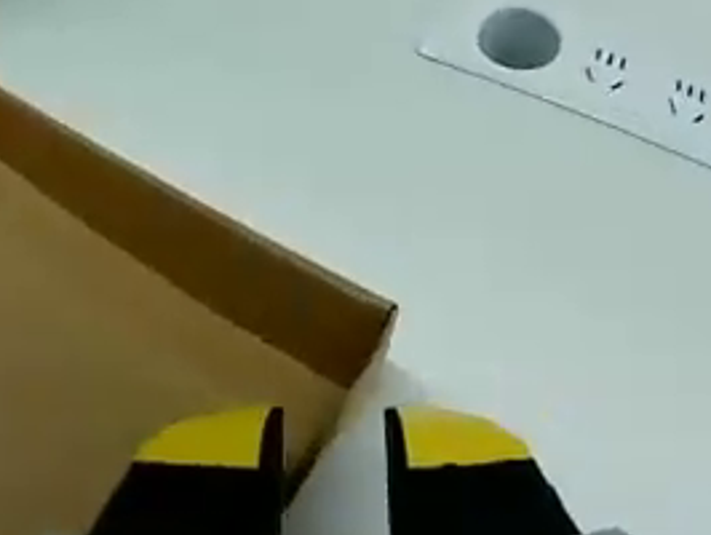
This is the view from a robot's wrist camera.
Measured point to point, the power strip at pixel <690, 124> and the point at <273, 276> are 19.0 cm apart.
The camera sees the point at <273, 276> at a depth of 17.4 cm.
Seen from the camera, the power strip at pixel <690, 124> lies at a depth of 21.4 cm.
